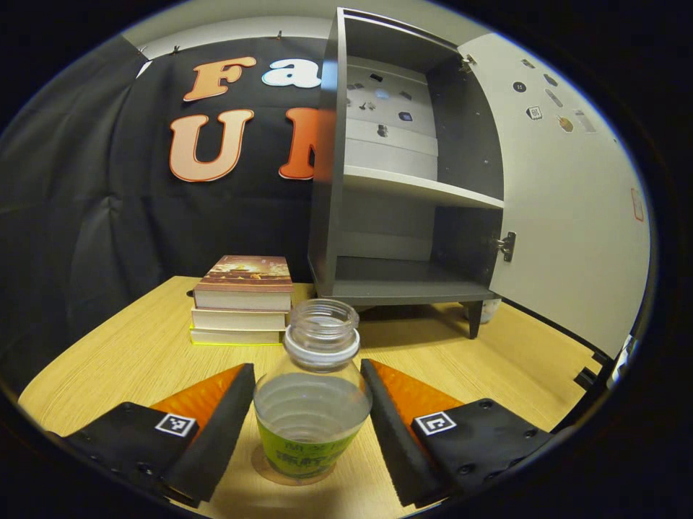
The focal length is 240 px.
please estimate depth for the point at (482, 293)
400 millimetres

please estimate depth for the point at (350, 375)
98 millimetres

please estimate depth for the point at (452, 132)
511 millimetres

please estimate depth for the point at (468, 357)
385 millimetres

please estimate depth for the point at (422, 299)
356 millimetres

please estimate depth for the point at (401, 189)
391 millimetres

